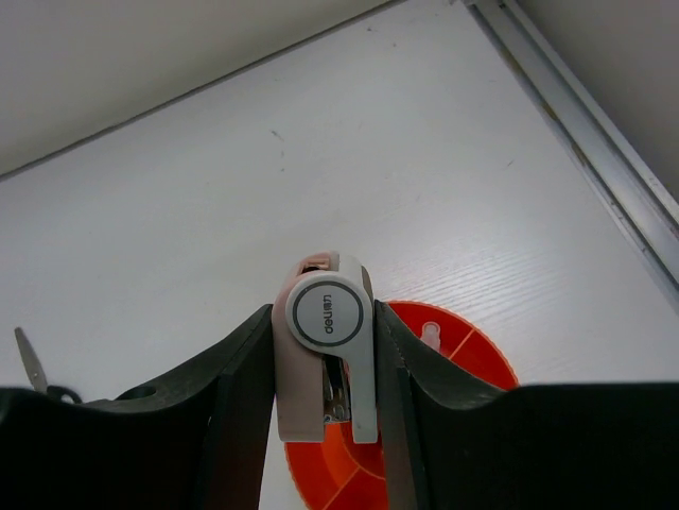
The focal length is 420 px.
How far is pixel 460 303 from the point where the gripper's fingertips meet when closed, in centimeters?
24.0

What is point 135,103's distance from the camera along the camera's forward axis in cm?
55.6

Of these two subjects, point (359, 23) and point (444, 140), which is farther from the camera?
point (359, 23)

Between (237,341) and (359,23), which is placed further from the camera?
(359,23)

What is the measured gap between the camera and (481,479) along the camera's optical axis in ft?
0.139

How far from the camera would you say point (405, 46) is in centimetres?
48.8

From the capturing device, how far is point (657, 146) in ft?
1.234

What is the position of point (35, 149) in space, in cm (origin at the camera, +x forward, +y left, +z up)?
(57.2, 42.3, 15.0)

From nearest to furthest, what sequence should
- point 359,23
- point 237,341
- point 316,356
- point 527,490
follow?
point 527,490 < point 237,341 < point 316,356 < point 359,23

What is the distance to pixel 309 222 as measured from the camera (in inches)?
16.87

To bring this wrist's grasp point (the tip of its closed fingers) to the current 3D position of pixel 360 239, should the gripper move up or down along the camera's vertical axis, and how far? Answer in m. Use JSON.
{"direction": "up", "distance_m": 0.037}

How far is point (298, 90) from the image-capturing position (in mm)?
501

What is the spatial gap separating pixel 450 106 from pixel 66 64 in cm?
44.6

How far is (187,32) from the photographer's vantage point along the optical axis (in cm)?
49.7

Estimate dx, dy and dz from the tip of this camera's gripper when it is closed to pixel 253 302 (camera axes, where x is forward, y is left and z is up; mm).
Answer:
(261, 81, -24)

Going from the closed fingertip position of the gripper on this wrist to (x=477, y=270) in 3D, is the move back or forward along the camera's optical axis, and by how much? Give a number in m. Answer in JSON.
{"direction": "forward", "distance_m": 0.221}

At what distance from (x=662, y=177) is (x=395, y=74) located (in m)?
0.286

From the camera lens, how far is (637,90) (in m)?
0.379

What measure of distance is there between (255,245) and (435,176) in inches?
7.67

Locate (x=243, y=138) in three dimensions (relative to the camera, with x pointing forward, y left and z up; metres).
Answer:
(0.494, 0.116, 0.141)

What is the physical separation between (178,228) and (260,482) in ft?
1.325

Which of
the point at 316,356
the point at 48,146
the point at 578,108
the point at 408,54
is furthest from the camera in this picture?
the point at 48,146

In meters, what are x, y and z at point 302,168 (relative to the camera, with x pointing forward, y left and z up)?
(0.456, 0.042, 0.097)

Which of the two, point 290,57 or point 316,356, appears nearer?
point 316,356

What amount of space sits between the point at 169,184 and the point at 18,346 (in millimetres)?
243

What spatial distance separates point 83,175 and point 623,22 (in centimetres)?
61.7

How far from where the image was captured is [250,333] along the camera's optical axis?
4.42 inches
